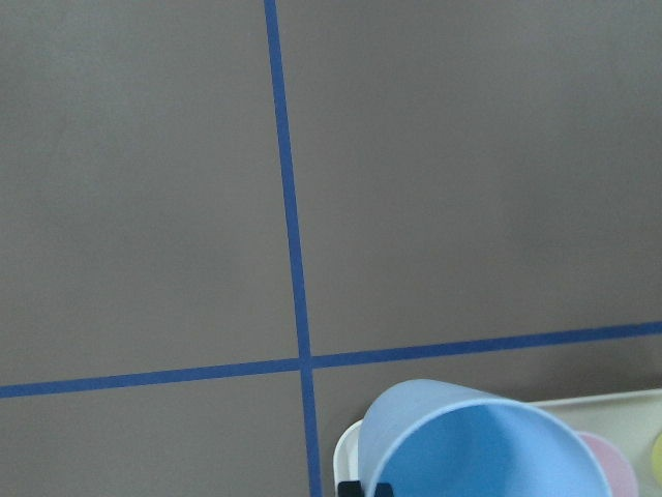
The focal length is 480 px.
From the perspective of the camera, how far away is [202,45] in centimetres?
41.9

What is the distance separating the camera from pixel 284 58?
41.5 cm

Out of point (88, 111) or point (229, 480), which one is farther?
point (88, 111)

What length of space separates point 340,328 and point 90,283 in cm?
21.7

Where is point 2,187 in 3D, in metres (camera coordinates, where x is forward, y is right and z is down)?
(0.421, -0.289, -0.056)

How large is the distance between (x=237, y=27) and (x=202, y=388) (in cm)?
31.0

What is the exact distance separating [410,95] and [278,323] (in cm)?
22.1

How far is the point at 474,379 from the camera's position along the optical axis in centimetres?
38.7

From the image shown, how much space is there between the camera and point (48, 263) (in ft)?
1.36

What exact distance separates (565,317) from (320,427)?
21.6 cm

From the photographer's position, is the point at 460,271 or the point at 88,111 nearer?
the point at 460,271

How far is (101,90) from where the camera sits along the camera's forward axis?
42.2 cm

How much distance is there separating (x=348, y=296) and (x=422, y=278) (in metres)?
0.06

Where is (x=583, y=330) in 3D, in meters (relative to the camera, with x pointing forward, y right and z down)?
(0.384, 0.202, 0.064)

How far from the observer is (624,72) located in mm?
396

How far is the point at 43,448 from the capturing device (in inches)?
15.80

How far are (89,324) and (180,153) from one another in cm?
16.5

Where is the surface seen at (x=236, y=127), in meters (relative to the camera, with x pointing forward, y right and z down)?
(0.413, -0.082, -0.106)

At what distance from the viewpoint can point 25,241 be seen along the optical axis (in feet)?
1.37

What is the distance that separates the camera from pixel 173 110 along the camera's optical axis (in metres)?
0.42
